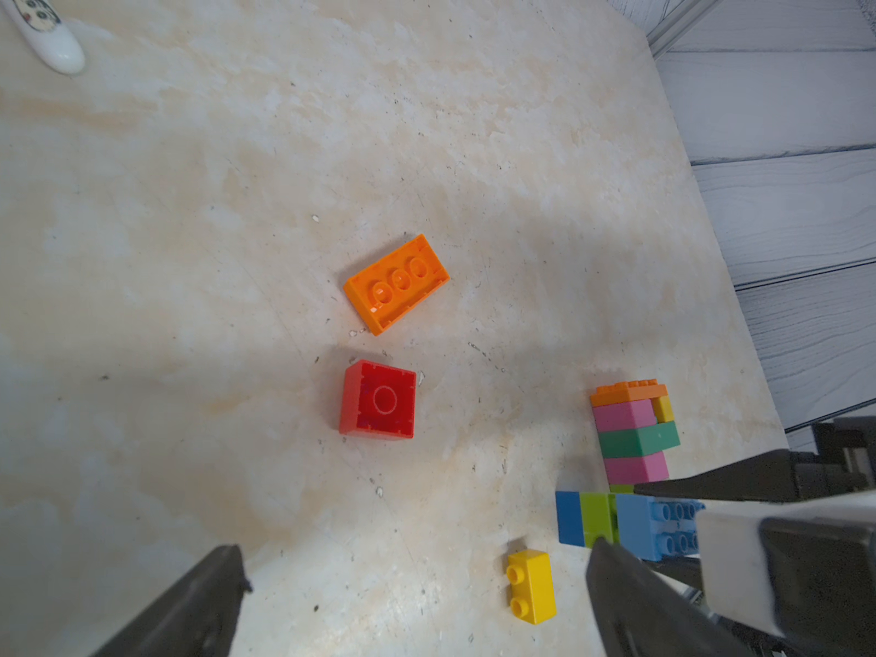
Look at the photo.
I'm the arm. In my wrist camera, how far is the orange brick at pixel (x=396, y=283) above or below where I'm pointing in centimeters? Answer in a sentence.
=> The vertical component of the orange brick at pixel (x=396, y=283)'s offset from the gripper axis, in the wrist image, is 2.4 cm up.
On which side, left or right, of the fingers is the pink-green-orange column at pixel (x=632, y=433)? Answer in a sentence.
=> The pink-green-orange column at pixel (x=632, y=433) lies to the gripper's right.
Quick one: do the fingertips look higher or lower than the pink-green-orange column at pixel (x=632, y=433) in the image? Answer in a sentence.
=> In the image, the fingertips appear lower than the pink-green-orange column at pixel (x=632, y=433).
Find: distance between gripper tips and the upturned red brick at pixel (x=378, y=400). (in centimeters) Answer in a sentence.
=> From the end effector fingertips to the upturned red brick at pixel (x=378, y=400) it is 8.6 cm.
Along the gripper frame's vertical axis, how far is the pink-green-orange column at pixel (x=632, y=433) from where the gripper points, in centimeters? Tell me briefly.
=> Go 8.7 cm down.
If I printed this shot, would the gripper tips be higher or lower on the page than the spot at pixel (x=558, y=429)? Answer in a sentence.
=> In the shot, the gripper tips appear lower than the spot at pixel (x=558, y=429).
